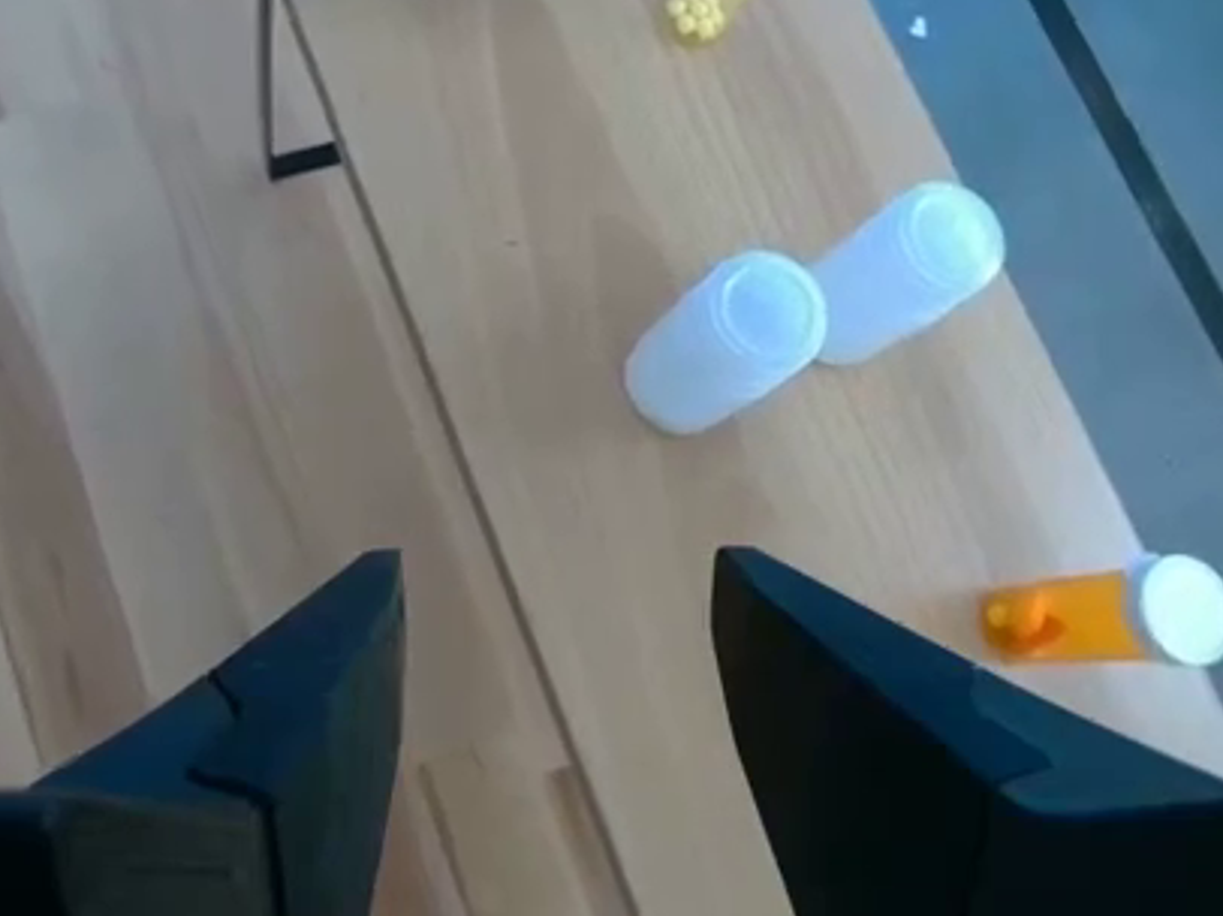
Q: If you nudge a selection box from the white bottle @ (742, 329) to the orange bottle @ (1143, 613) on this image using arrow keys, do you press left or right?
A: right
Q: Does the left half of the photo contain more or less of the orange bottle @ (1143, 613) than the right half?
A: less
